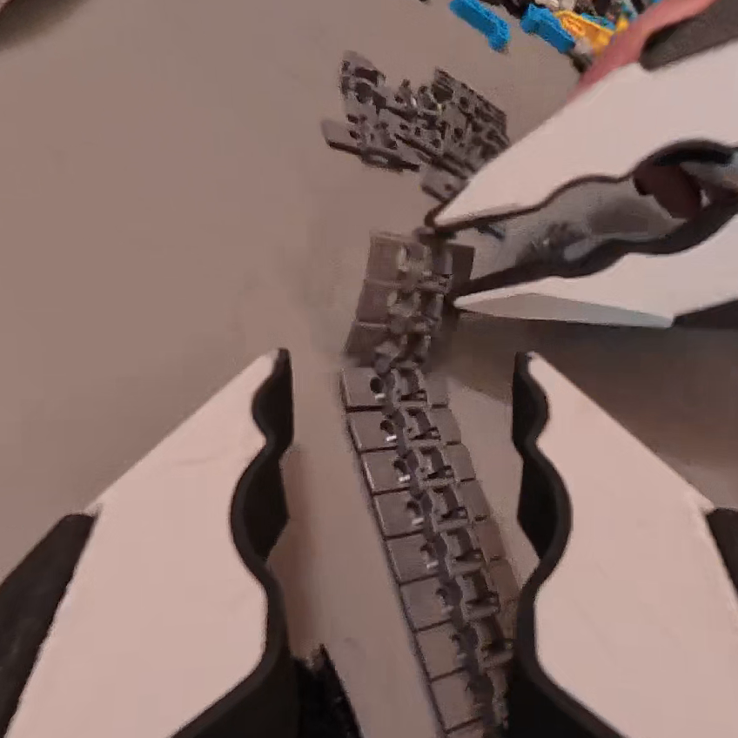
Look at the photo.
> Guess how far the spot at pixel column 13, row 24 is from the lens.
Its depth is about 21.0 centimetres.
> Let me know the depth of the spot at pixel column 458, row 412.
Roughly 22.0 centimetres from the viewpoint.
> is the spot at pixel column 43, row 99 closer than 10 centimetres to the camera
no
